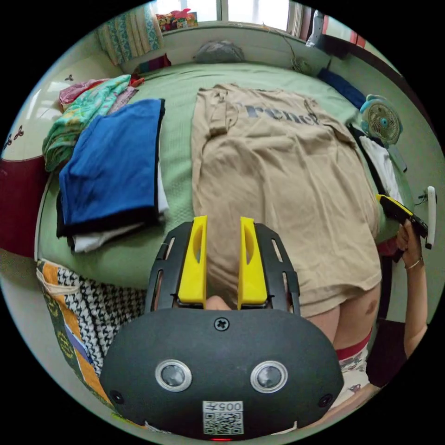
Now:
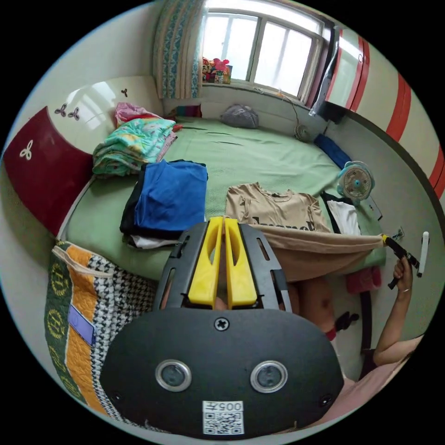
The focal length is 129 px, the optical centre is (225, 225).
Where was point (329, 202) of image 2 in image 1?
[362, 139]
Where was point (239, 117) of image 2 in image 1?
[216, 52]
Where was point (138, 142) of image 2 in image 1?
[77, 113]
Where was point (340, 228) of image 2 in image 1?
[380, 175]
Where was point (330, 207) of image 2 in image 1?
[364, 146]
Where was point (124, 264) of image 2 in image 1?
[83, 272]
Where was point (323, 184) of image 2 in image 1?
[346, 117]
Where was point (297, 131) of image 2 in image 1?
[295, 63]
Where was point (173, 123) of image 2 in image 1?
[127, 77]
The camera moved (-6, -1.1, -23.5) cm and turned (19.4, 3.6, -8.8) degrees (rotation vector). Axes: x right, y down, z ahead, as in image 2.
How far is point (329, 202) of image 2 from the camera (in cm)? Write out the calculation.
Match in image 1: (362, 139)
Lens distortion: too large to triangulate
Depth by eye: about 58.2 cm
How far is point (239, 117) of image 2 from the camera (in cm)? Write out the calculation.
Match in image 1: (216, 52)
Lens distortion: too large to triangulate
Depth by eye: about 110.6 cm
